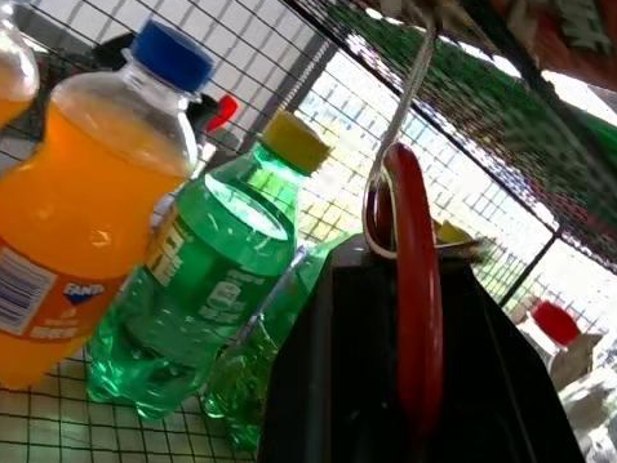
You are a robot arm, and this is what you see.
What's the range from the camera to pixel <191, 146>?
Around 213 millimeters.
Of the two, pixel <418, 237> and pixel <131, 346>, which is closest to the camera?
Pixel <418, 237>, by the look of it.
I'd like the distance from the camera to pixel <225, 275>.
Somewhere near 219 millimeters.
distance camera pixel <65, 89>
It's about 189 millimeters away.
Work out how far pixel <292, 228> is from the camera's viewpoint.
Estimated at 241 millimeters.
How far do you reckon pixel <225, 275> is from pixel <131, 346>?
Just about 57 millimeters.
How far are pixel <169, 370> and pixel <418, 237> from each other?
They're about 202 millimeters apart.
